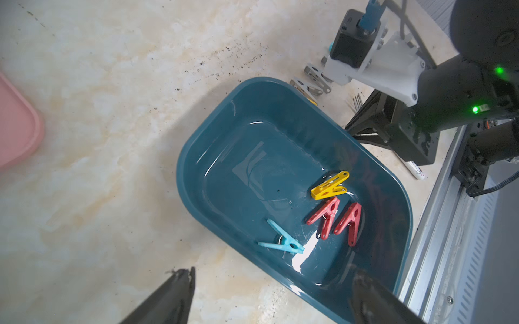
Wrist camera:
**Question:** From where this photo was taken, how far away is the light blue clothespin at column 289, row 245?
(A) 8.3 in
(B) 17.0 in
(C) 4.0 in
(D) 35.1 in
**Answer:** A

**Question:** Give the along-axis distance from the fingertip plane to the yellow clothespin at column 328, row 189.
(A) 2.5 in
(B) 11.9 in
(C) 5.5 in
(D) 25.7 in
**Answer:** C

**Question:** is the light blue clothespin at column 289, row 245 on the gripper's right side
(A) Yes
(B) No
**Answer:** A

**Question:** How far left/right must the TCP travel to sit in line with the yellow clothespin at column 328, row 189?
(A) right 3.3 in
(B) left 3.3 in
**Answer:** A

